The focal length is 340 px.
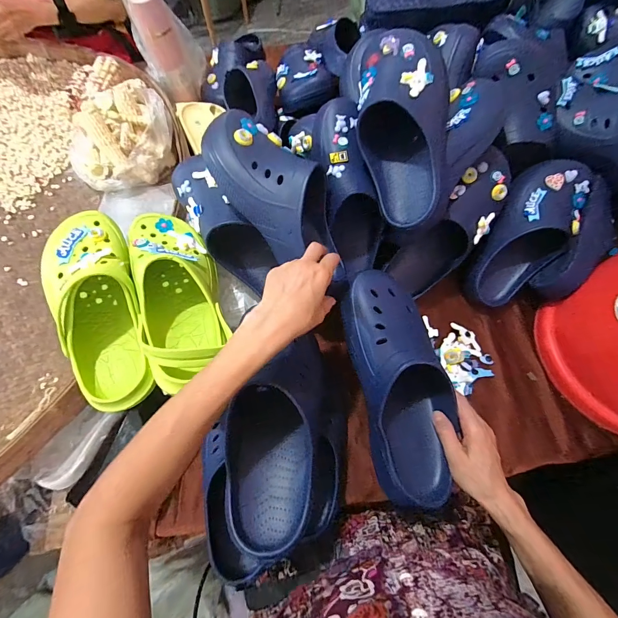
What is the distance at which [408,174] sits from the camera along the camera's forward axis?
1.570ft

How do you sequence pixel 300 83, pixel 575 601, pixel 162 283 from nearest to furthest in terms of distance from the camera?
pixel 575 601, pixel 162 283, pixel 300 83

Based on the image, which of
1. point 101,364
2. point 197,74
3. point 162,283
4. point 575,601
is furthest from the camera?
point 197,74

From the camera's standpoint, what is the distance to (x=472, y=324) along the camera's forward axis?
2.005 ft

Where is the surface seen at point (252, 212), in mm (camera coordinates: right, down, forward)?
(-75, -129, 450)

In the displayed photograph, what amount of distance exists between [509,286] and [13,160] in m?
1.077

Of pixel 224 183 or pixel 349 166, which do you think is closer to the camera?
pixel 224 183

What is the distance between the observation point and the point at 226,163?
449 mm

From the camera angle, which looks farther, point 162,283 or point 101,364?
point 162,283

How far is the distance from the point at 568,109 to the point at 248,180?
0.603m

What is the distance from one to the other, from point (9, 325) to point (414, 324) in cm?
69.1

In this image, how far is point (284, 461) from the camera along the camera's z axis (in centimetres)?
41.3

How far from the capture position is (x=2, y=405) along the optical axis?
1.755ft

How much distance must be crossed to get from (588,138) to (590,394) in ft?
1.424

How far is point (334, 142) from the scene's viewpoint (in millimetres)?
514

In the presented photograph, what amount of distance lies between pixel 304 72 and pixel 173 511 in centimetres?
86.2

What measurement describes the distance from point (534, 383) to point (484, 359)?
88mm

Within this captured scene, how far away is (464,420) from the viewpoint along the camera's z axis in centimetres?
41.8

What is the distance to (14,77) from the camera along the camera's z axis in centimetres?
89.5

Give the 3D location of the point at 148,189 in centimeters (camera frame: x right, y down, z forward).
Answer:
(-34.0, -25.3, 71.4)

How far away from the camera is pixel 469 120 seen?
19.76 inches

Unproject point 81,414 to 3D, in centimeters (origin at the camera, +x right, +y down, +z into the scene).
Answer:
(-33.3, 15.5, 49.6)

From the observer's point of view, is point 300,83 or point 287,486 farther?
point 300,83
